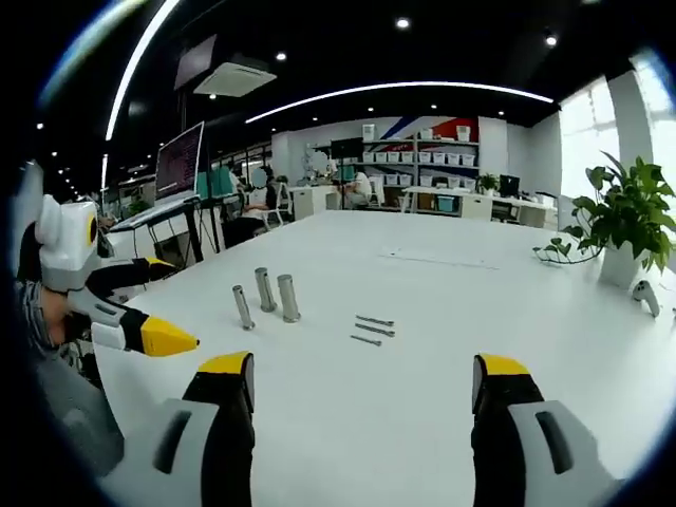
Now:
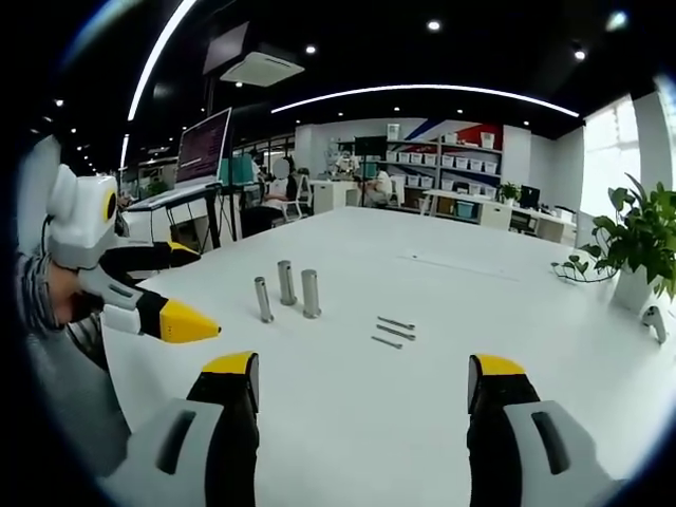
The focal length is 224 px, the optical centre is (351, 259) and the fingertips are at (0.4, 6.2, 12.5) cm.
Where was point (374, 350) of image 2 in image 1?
[356, 350]
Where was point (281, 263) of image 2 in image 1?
[258, 270]
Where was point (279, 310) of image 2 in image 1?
[260, 316]
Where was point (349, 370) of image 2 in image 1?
[329, 370]
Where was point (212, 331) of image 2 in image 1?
[191, 344]
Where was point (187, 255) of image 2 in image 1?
[164, 268]
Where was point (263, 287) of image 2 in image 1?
[241, 296]
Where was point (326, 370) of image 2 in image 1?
[308, 372]
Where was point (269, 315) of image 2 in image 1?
[250, 322]
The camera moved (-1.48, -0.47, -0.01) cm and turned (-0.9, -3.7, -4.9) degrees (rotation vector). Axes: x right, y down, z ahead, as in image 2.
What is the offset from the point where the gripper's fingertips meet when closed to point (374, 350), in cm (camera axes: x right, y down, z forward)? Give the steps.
In image 1: (356, 350)
Lens distortion: too large to triangulate
Depth by eye: about 23.9 cm
Right of the camera: about 2.7 cm
Down from the camera: about 10.4 cm
Offset = (right, down, depth) - fingertips = (2.7, 10.4, 23.9) - (0.4, 6.2, 12.5) = (2.3, 4.2, 11.4) cm
Between the fingers? no
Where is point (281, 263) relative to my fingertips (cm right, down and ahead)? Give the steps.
In image 1: (258, 270)
Lens distortion: small
With the camera's turn undone = (258, 270) rotated by (0.9, 3.7, 4.9) degrees = (274, 259)
Disparity in x = 274 - 281 = -7 px, too small to triangulate
Depth by eye: about 30.4 cm
Right of the camera: about -9.8 cm
Down from the camera: about 0.6 cm
Offset = (right, down, depth) - fingertips = (-9.8, 0.6, 30.4) - (0.4, 6.2, 12.5) = (-10.2, -5.6, 17.9) cm
Between the fingers? no
